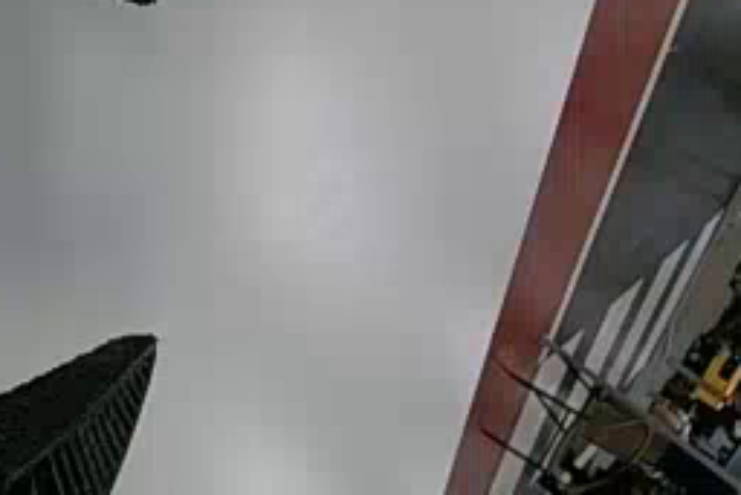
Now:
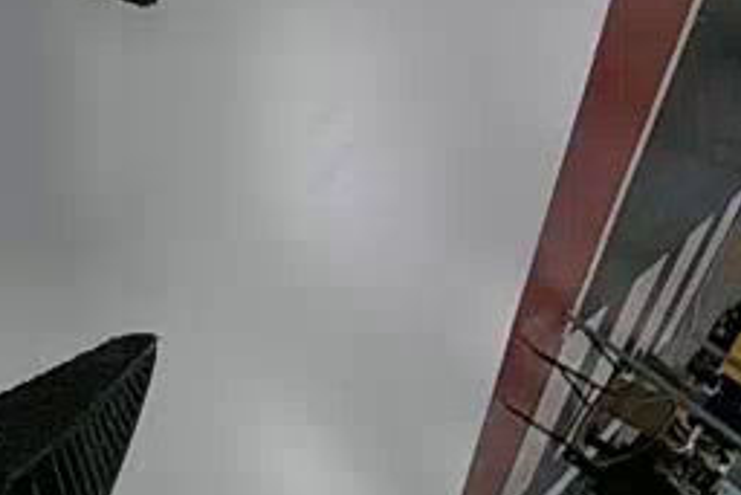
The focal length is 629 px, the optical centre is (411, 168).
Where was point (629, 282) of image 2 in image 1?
[605, 306]
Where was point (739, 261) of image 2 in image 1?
[712, 287]
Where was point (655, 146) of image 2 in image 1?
[630, 172]
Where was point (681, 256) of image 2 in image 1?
[656, 281]
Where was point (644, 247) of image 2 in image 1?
[619, 271]
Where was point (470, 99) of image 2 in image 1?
[447, 141]
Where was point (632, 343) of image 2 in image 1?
[607, 368]
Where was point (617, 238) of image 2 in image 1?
[593, 263]
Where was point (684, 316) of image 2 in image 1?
[658, 342]
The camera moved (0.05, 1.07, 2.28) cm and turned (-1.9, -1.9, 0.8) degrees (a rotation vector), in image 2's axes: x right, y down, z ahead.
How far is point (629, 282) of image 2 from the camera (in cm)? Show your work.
Match in image 1: (605, 306)
Lens distortion: small
Corrected for the turn = (605, 306) rotated by (1.9, 1.9, -0.8) degrees = (628, 283)
Parallax in x = 628 − 629 = -1 px, too small to triangulate
Depth by eye ≈ 446.6 cm
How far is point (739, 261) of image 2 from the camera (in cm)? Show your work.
Match in image 1: (712, 287)
Lens distortion: small
Corrected for the turn = (712, 287) rotated by (1.9, 1.9, -0.8) degrees = (738, 263)
Parallax in y = 263 − 261 = 2 px, too small to triangulate
Depth by eye ≈ 737.4 cm
